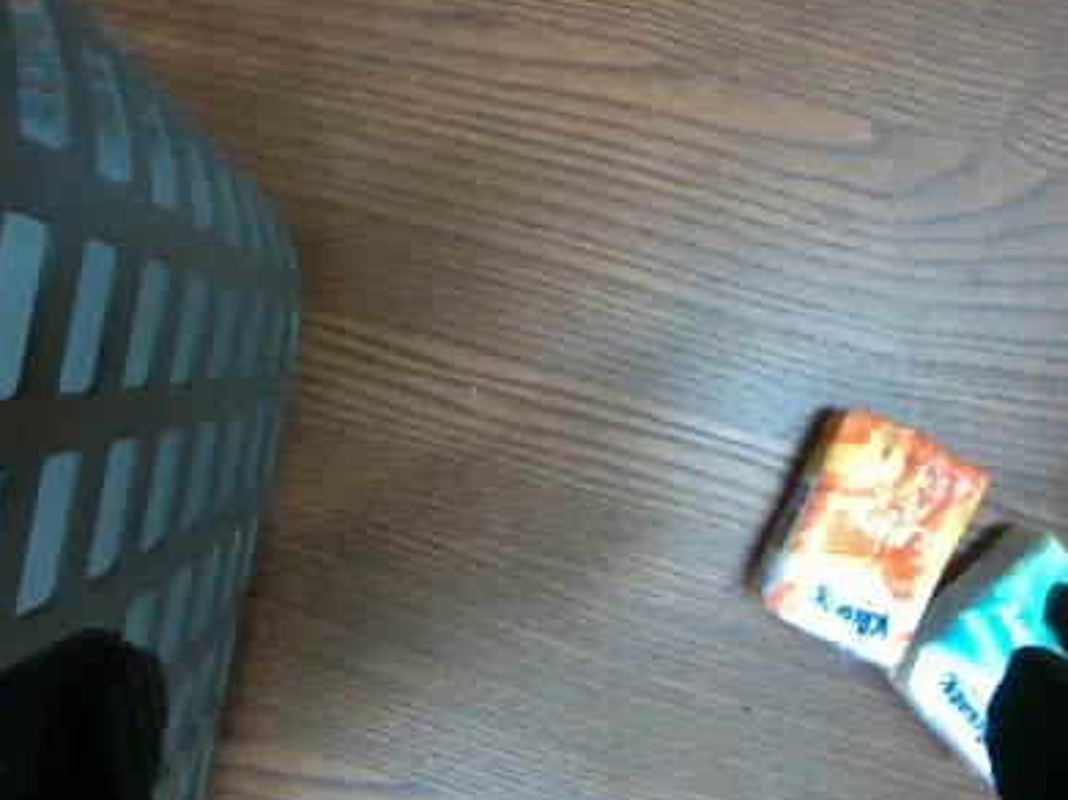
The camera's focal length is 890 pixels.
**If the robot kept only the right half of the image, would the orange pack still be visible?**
yes

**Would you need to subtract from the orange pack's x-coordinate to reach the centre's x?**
yes

